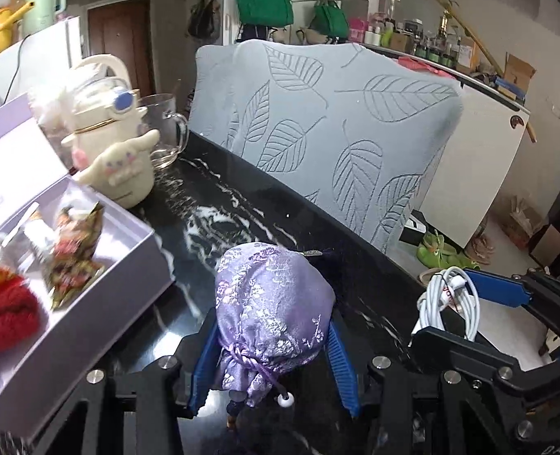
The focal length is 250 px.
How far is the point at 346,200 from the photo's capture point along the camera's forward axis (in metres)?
0.389

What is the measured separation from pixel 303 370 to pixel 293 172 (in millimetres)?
344

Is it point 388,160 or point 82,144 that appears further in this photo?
point 388,160

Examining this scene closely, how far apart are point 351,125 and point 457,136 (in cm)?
111.5

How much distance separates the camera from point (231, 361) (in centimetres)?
8.7

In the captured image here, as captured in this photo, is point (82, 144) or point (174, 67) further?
point (174, 67)

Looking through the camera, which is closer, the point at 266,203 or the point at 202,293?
the point at 202,293

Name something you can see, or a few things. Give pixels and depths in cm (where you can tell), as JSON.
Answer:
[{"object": "cable", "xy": [453, 299]}, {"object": "patterned pouch", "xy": [72, 258], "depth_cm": 15.1}, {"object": "black marble table", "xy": [207, 225], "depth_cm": 26.4}, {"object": "open lilac box", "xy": [68, 299]}, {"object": "grey leaf cover", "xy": [334, 135], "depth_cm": 38.8}, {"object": "lilac brocade drawstring pouch", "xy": [273, 295], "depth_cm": 10.0}]

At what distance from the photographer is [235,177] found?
0.343 m

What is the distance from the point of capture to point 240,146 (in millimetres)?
502

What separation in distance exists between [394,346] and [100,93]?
0.372 metres

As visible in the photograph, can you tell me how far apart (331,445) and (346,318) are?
0.103 meters

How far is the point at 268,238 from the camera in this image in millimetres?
255

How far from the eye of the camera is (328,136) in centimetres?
39.4

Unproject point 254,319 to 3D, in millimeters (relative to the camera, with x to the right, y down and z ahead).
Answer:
(-10, 36, 94)

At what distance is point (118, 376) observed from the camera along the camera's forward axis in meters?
0.062

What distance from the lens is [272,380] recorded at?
0.084m

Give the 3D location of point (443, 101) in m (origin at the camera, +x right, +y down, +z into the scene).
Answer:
(0.220, -0.174, 0.255)
